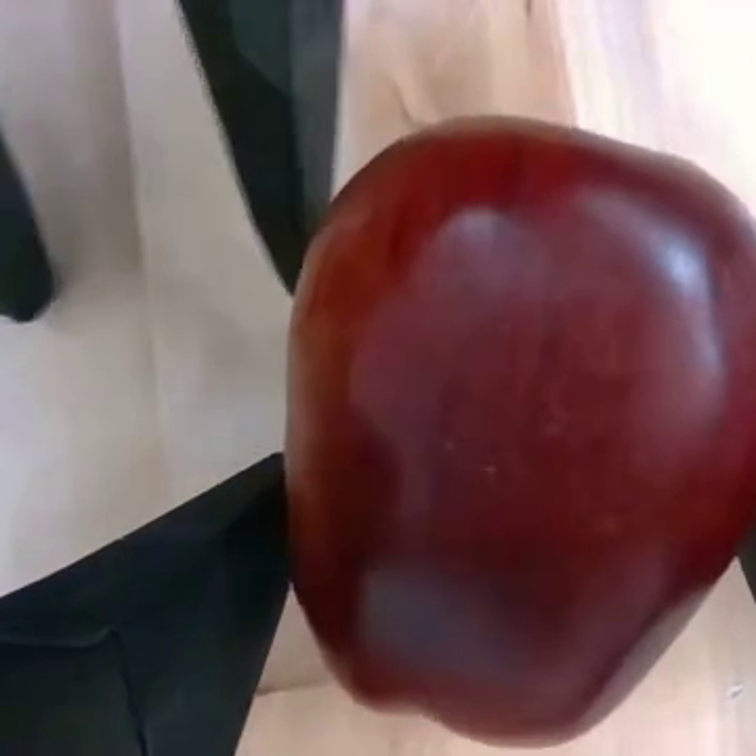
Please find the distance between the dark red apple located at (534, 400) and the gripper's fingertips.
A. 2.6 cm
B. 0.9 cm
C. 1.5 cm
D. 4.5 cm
D. 4.5 cm
